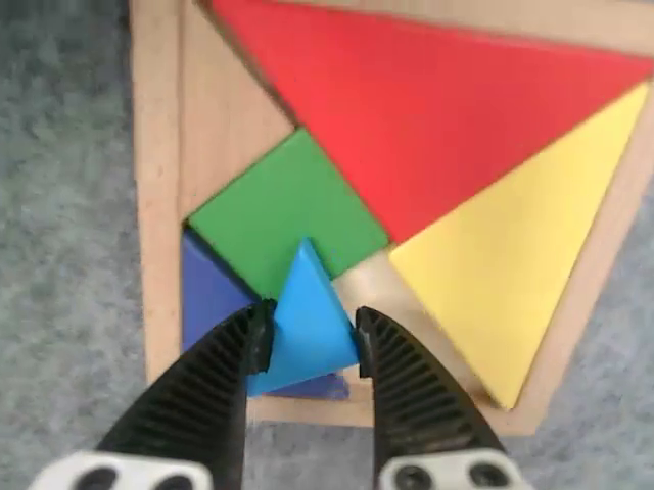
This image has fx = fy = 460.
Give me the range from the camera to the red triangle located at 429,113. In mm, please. about 116 mm
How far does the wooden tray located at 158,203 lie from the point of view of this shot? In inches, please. about 4.6 in
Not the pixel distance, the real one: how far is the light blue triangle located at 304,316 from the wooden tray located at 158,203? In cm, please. about 4.6 cm
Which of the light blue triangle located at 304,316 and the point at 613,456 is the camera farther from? the point at 613,456
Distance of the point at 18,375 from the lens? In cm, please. about 13.8 cm
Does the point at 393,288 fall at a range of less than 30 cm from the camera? yes
